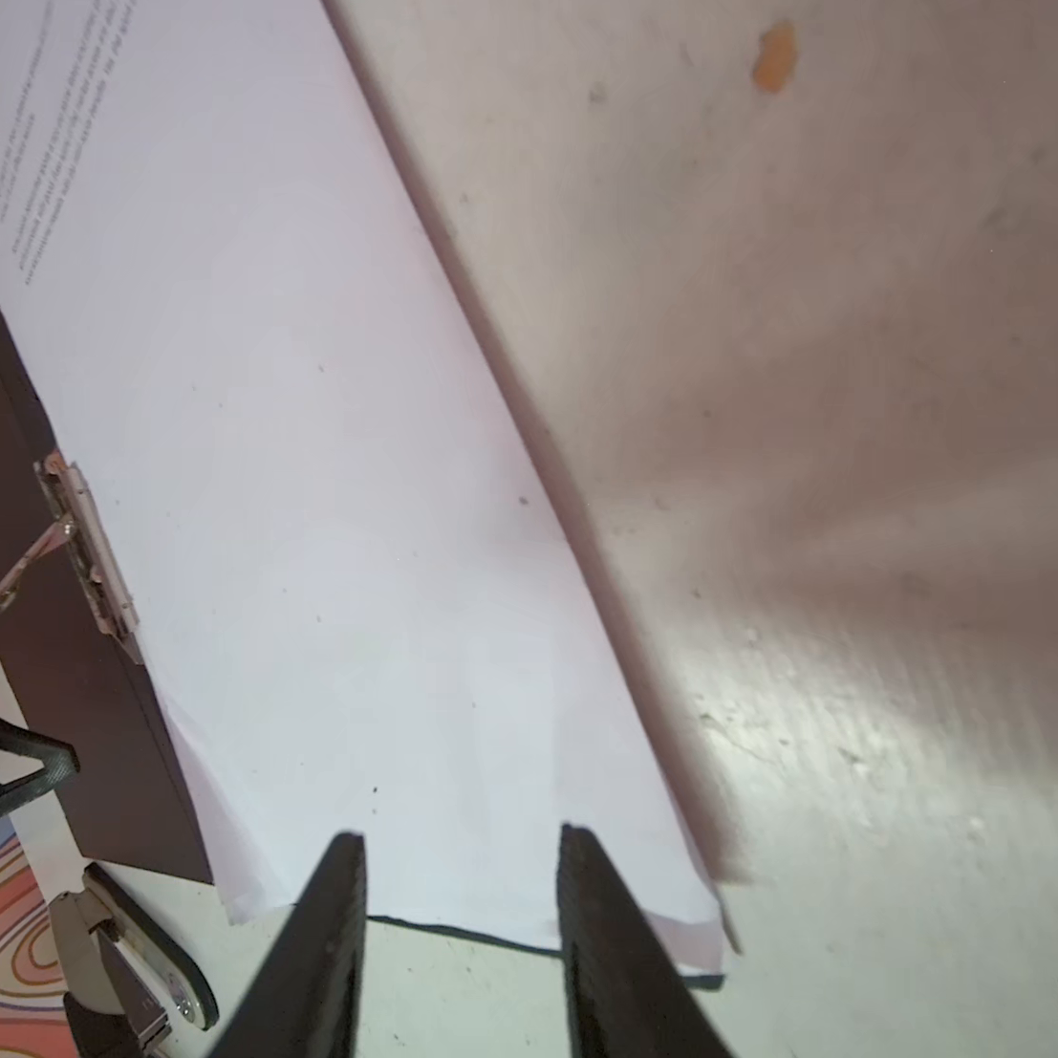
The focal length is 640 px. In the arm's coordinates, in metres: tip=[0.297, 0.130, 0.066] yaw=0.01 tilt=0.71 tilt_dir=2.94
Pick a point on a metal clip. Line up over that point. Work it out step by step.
Metal clip: pixel (76, 531)
Going straight down, the gripper lands at: (608, 696)
Error right in the picture ≈ -0.249 m
Error up in the picture ≈ -0.026 m, ignoring height (the point only appears above the landing spot because of the viewpoint)
Picture right, in the arm's axes = (cos(yaw), sin(yaw)) = (cos(0.01), sin(0.01)) = (1.000, 0.010)
Picture up, in the arm's axes = (-sin(yaw), cos(yaw)) = (-0.010, 1.000)
Move = error right · picture right + error up · picture up = -0.249 · (1.000, 0.010) + (-0.026) · (-0.010, 1.000) = (-0.249, -0.028) m
Target = tip + move = (0.297, 0.130) + (-0.249, -0.028) = (0.048, 0.102) m
Distance to move = √((-0.249)² + (-0.028)²) = 0.251 m
Lined up to begin with (within 0.02 m)? 0.251 ≥ 0.02, so no
